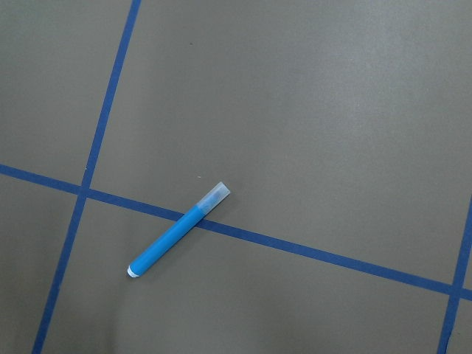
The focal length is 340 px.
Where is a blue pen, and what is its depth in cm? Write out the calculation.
Pixel: (138, 267)
Endpoints: (129, 275), (225, 186)
Size in pixels = √((225 - 129)² + (275 - 186)²) = 131 px
Physical size ≈ 13.2 cm
Depth = focal length × physical size / size in pixels = 340 × 13.2 / 131 = 34.3 cm
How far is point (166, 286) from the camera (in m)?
0.352
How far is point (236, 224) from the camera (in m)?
0.353
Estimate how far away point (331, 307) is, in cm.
33.8
